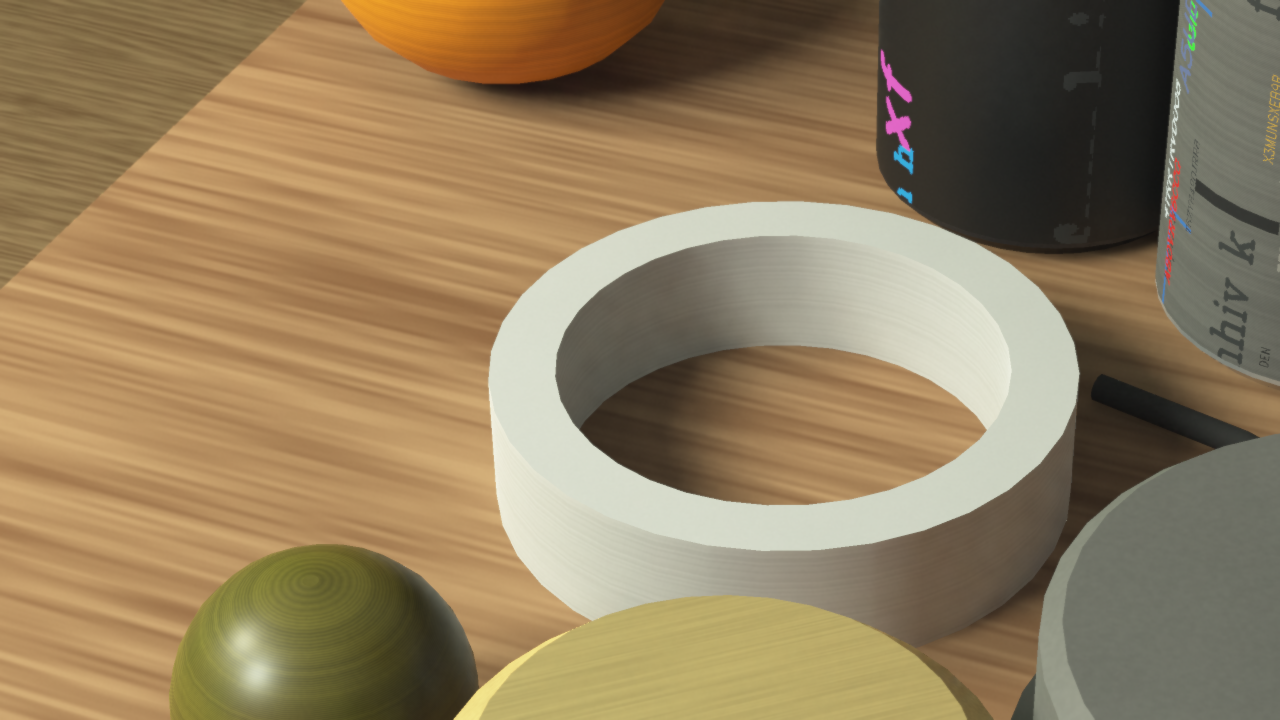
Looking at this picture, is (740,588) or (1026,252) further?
(1026,252)

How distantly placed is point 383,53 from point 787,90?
0.09 meters

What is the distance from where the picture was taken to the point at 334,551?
424mm

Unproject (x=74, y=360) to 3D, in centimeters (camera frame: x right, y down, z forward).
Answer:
(-10.4, 0.0, 53.7)

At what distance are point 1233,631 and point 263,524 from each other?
26.2 centimetres

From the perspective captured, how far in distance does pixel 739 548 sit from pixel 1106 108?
5.14 inches

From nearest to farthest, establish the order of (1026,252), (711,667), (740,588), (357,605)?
(711,667)
(357,605)
(740,588)
(1026,252)

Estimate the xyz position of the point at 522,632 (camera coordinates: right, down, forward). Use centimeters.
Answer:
(-1.9, 4.4, 47.3)

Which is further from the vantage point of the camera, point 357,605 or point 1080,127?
point 1080,127

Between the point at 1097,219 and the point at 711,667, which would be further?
the point at 1097,219

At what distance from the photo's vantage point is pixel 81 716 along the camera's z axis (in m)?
0.46

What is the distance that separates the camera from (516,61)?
0.58 meters

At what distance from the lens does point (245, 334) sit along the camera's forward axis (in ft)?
1.78

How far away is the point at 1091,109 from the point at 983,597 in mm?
107

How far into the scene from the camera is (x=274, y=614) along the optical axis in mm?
411

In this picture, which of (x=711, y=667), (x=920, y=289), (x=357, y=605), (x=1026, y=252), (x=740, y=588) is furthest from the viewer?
(x=1026, y=252)

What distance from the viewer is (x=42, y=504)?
0.50 m

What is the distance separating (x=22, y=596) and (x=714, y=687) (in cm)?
24.5

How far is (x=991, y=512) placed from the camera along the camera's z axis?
1.511 ft

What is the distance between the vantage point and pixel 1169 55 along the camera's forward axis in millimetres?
531

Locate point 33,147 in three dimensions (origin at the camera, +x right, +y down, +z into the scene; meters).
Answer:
(-0.385, -0.135, 1.864)

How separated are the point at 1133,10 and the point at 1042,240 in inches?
1.97

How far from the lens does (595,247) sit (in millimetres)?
519
